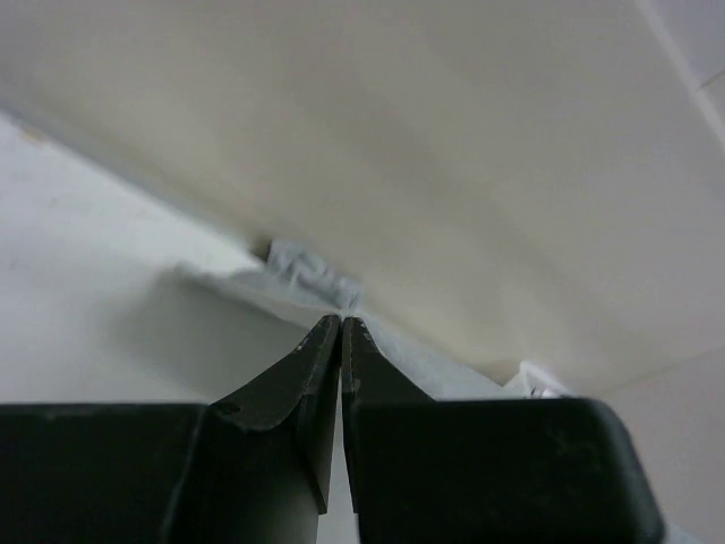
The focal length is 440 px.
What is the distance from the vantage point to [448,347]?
0.845m

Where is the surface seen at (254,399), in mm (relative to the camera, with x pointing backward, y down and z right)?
(-80, 22, -18)

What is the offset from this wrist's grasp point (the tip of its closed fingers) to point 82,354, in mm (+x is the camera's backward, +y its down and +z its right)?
(-292, 60, -269)

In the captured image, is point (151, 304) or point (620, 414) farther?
point (620, 414)

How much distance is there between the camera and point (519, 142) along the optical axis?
0.530m

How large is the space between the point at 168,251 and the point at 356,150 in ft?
0.913

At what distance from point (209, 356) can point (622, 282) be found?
63.2 centimetres

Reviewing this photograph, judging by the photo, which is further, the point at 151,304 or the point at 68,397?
the point at 151,304

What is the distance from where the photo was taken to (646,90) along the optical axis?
481 millimetres

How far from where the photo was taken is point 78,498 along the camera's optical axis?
3.0 cm

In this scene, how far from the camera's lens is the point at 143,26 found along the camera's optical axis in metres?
0.457

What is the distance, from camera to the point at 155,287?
54.0 centimetres

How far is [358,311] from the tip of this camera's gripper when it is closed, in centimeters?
62.8

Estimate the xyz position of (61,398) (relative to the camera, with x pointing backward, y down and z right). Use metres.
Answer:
(-0.410, 0.112, -0.274)

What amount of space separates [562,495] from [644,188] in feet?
2.182

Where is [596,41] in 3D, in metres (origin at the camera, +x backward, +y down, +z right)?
(-0.449, -0.243, 0.249)

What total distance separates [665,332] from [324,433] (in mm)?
890

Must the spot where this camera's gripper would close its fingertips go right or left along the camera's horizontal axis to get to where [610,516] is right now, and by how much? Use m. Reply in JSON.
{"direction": "right", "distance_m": 0.022}

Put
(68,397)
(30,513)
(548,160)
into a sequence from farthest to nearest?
(548,160)
(68,397)
(30,513)

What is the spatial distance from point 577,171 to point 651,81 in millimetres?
120

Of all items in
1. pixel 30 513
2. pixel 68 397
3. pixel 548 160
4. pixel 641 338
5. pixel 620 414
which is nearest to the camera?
pixel 30 513

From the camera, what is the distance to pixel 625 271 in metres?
0.678

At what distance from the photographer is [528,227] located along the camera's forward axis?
0.624 metres

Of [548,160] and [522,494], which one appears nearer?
[522,494]

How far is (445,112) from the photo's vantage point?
50.9 cm

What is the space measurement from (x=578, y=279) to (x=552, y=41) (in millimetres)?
379

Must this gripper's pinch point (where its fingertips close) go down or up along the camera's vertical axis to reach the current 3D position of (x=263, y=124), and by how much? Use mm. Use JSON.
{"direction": "up", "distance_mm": 202}
